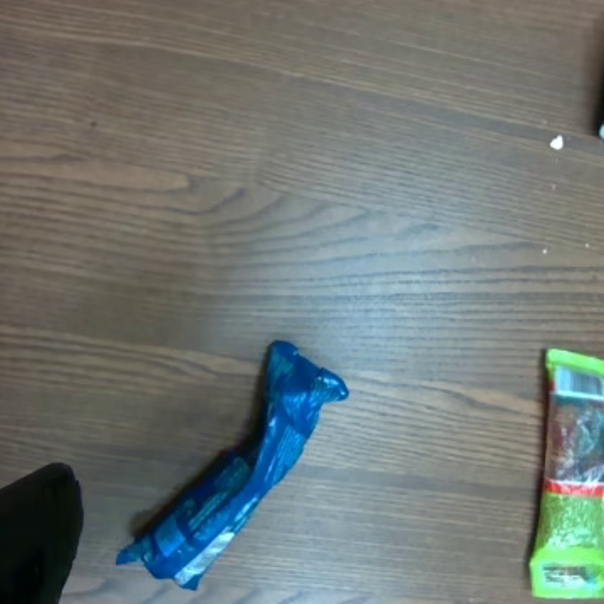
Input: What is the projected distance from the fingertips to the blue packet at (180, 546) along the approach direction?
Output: 0.169 meters
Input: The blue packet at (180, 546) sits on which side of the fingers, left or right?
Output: Left
